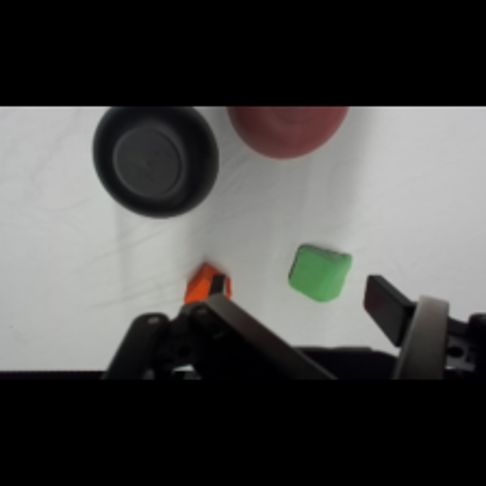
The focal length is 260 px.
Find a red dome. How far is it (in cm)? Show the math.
Location: (287, 129)
Opposite edges: (237, 132), (335, 132)
Size in the image = 335 − 237 = 98 px
Real size ≈ 13.8 cm
Depth = focal length × real size / size in the image = 260 × 13.8 / 98 = 36.6 cm
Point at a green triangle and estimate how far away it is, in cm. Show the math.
Location: (320, 272)
Opposite edges: (294, 264), (343, 281)
Size in the image = √((343 − 294)² + (281 − 264)²) = 52 px
Real size ≈ 8.7 cm
Depth = focal length × real size / size in the image = 260 × 8.7 / 52 = 43.5 cm
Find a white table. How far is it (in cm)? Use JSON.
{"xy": [435, 196], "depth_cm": 44.1}
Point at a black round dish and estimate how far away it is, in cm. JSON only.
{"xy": [157, 161], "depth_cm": 32.8}
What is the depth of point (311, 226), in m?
0.442
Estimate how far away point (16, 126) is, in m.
0.357
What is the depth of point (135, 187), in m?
0.338
